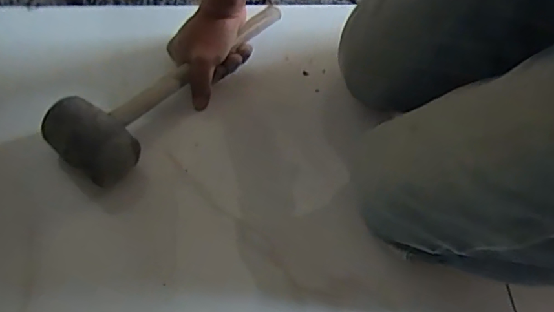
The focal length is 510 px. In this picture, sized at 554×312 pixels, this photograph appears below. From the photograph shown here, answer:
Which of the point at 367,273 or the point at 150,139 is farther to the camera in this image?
the point at 150,139

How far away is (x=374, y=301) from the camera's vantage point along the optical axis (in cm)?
46.6

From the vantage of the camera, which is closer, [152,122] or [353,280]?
[353,280]

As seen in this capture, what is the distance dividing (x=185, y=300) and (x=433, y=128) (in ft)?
0.85

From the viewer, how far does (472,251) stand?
399mm

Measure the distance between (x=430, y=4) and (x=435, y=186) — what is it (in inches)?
6.94

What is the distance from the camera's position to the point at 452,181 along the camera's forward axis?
1.294 feet

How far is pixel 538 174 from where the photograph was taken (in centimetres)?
35.8

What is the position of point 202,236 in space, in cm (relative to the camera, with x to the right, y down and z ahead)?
(-7.3, 7.8, 49.5)

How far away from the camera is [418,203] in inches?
16.37

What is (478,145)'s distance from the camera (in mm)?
384

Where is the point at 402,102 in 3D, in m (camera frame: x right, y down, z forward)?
(0.117, -0.050, 0.487)

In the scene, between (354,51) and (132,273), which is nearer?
(132,273)

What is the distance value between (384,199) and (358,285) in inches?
3.42

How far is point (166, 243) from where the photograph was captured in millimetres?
485

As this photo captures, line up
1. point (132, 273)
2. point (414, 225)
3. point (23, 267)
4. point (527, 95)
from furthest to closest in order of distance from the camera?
point (23, 267) → point (132, 273) → point (414, 225) → point (527, 95)

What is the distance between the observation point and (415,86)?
1.579 ft

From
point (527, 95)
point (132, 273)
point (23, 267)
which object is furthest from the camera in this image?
point (23, 267)

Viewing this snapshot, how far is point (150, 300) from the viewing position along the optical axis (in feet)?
1.49

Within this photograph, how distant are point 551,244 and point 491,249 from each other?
0.129 feet

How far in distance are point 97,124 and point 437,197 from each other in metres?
0.30

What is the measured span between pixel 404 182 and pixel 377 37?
0.15 metres

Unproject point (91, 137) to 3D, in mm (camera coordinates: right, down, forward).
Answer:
(-168, -16, 455)
